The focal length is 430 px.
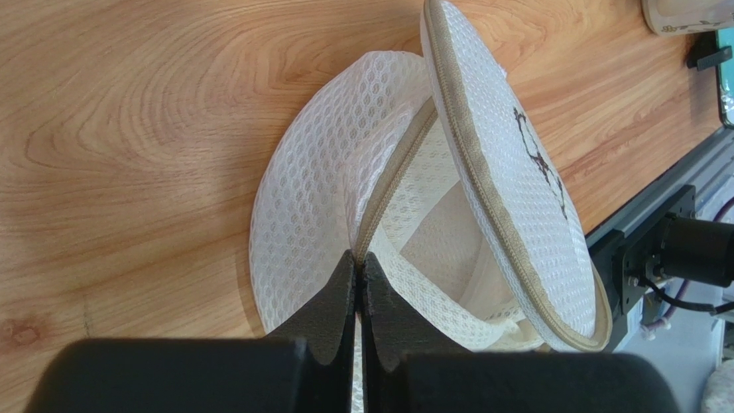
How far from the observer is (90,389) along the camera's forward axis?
1.22 inches

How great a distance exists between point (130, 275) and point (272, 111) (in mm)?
79

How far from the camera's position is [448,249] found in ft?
0.686

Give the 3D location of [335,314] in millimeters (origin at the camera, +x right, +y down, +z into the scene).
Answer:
(-7, 23, 91)

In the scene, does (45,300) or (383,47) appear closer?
(45,300)

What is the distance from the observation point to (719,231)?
0.405 meters

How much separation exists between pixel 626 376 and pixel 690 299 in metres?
0.608

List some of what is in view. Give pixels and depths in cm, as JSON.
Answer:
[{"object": "beige zip", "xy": [489, 215], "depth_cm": 12.4}]

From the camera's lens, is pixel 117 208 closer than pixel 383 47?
Yes

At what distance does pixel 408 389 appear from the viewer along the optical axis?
3.3 cm

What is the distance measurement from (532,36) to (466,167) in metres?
0.193

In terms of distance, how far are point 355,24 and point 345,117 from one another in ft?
0.182

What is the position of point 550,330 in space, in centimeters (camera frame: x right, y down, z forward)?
(5.7, 3.9, 13.4)

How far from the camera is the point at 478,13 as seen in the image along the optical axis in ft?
0.779

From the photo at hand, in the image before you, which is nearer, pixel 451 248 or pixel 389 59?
pixel 389 59

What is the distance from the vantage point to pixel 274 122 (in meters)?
0.171

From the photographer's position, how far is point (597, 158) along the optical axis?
355 millimetres

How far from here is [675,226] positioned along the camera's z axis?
43.0 cm
